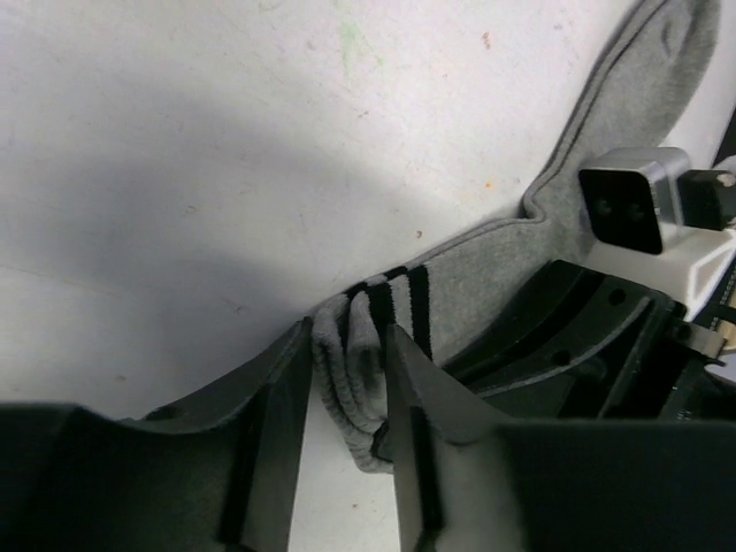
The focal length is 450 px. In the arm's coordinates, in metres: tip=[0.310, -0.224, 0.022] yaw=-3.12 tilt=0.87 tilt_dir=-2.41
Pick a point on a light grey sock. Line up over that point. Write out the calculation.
Light grey sock: at (445, 296)
Spot straight below the gripper: (348, 332)
Error right in the image ~ 0.057 m
Error up in the image ~ -0.004 m
Image right, in the arm's axes = (cos(yaw), sin(yaw)) = (cos(-3.12), sin(-3.12)) = (-1.000, -0.022)
Image up, in the arm's axes = (-sin(yaw), cos(yaw)) = (0.022, -1.000)
Move = error right * image right + error up * image up = 0.057 * (-1.000, -0.022) + (-0.004) * (0.022, -1.000) = (-0.057, 0.003) m
New position = tip + move = (0.310, -0.224) + (-0.057, 0.003) = (0.253, -0.221) m
Distance to move = sqrt((-0.057)**2 + 0.003**2) = 0.057 m
Lined up before moving (within 0.02 m)? 0.057 >= 0.02, so no
